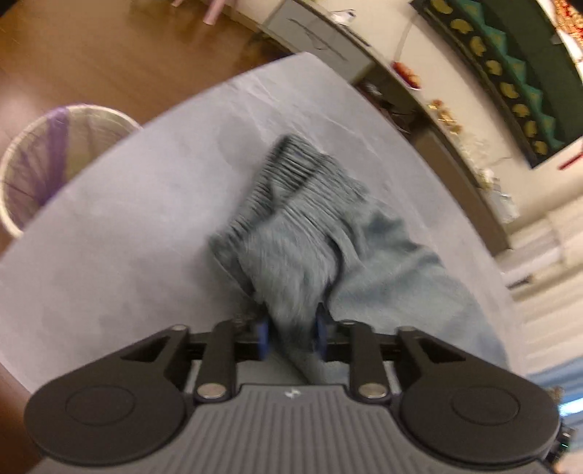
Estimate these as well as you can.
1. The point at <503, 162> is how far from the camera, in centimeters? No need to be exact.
144 cm
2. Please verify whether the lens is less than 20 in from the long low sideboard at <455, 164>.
no
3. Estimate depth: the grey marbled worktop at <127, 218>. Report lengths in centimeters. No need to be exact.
15 cm
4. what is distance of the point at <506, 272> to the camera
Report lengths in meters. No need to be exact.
1.62 m
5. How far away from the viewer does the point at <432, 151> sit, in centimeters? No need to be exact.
133 cm
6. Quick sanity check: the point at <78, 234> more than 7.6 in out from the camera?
no
